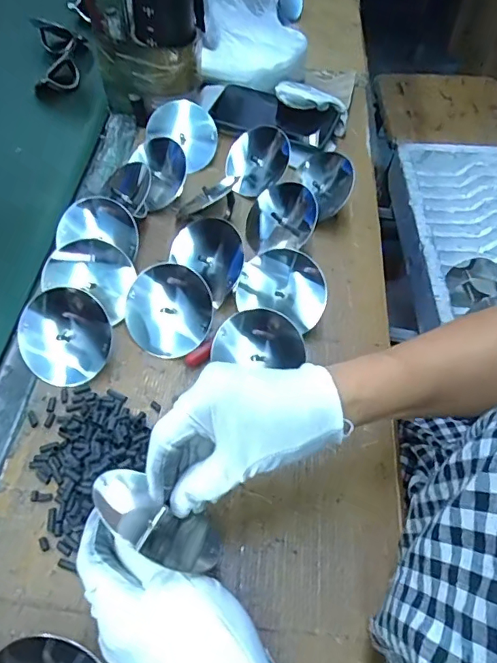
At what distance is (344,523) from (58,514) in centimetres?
21.5

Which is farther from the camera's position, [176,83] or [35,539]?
[176,83]

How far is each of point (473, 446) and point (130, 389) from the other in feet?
0.952

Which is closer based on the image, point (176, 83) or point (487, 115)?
point (176, 83)

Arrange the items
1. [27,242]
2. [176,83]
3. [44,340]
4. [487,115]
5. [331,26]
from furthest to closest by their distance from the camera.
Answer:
[487,115]
[331,26]
[176,83]
[27,242]
[44,340]

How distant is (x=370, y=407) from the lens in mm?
309

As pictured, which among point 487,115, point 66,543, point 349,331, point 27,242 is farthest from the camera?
point 487,115

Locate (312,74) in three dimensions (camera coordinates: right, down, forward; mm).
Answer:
(90, -358, 686)

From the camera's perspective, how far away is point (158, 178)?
0.564 metres

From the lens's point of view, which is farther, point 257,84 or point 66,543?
point 257,84

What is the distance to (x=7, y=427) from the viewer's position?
1.315 ft

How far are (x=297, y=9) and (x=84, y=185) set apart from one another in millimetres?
531

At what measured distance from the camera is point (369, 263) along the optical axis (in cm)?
53.6

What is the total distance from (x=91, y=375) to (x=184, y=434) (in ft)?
0.563

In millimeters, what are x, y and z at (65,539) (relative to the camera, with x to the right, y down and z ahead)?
(-132, 149, 354)

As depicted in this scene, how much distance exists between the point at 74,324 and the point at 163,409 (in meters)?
0.110

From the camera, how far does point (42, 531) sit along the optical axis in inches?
14.09

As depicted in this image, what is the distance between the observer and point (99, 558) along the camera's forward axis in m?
0.274

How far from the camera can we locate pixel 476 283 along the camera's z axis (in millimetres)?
773

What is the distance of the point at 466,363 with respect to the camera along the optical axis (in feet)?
1.073

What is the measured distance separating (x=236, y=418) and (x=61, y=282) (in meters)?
0.248

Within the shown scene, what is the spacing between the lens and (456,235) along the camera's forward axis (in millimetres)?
854

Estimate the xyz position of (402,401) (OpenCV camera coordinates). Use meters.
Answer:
(0.098, 0.045, 0.314)
